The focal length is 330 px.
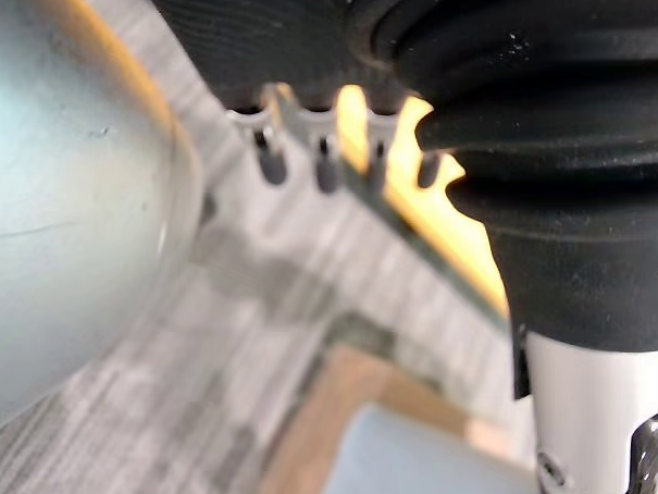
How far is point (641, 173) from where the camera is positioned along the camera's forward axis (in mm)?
52

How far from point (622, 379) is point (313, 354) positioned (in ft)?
1.984

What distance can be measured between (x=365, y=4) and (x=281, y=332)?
1.910 feet

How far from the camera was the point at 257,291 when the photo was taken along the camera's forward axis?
0.577 meters

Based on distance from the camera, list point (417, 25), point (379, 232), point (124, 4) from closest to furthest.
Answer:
point (417, 25) < point (124, 4) < point (379, 232)

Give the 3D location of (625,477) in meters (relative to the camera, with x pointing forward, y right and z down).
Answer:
(0.095, 0.091, 0.071)

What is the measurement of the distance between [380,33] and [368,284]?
653mm

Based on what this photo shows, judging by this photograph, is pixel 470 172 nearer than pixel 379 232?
Yes

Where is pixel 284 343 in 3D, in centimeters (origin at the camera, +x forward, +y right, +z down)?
(60.5, -8.1, 17.9)

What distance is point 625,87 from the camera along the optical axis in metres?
0.046

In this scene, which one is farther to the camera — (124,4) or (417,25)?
(124,4)

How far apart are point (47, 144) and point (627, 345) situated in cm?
17.1

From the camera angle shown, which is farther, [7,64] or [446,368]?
[446,368]

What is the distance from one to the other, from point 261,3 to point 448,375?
93.1cm

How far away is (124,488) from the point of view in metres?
0.474

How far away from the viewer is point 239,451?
563 mm

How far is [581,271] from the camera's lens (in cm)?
6.4

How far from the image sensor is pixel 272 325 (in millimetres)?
593

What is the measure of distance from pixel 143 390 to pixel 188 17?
0.537 metres

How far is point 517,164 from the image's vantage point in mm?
63

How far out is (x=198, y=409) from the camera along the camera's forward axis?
20.73 inches

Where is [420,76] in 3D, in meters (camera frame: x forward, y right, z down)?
(0.071, 0.020, -0.036)

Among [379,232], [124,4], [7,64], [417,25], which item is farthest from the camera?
[379,232]
